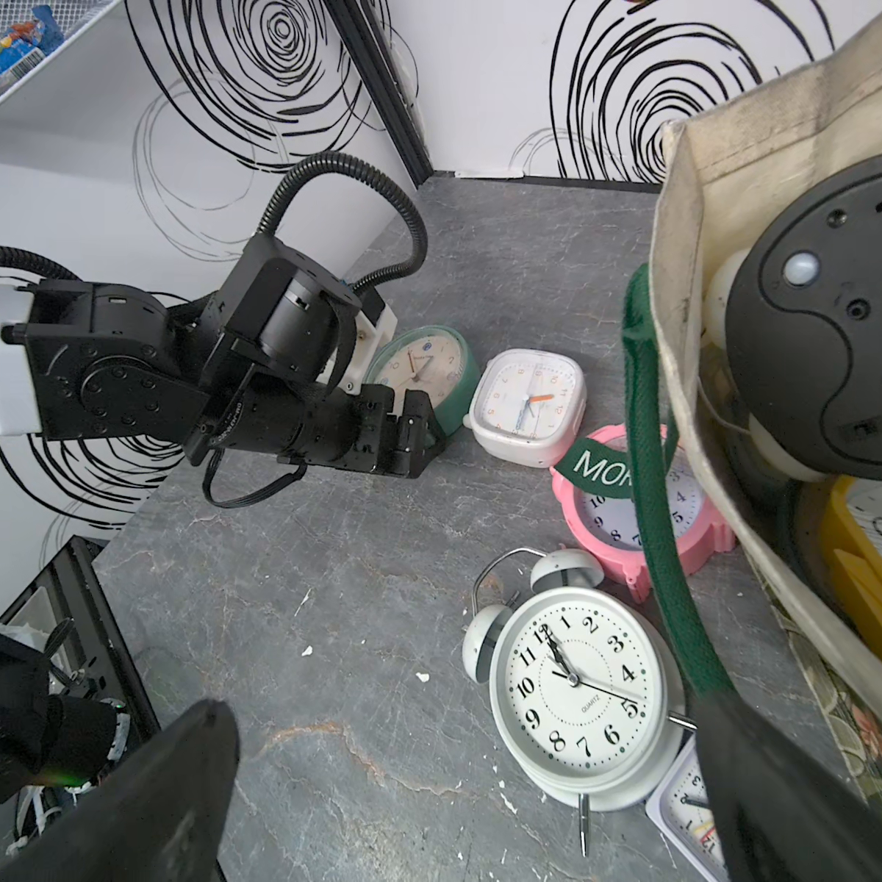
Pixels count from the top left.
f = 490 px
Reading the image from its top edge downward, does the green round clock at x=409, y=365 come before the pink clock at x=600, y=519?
yes
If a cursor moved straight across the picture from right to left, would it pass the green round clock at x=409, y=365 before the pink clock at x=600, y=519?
no
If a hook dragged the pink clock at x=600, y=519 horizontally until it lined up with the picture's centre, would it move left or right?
left
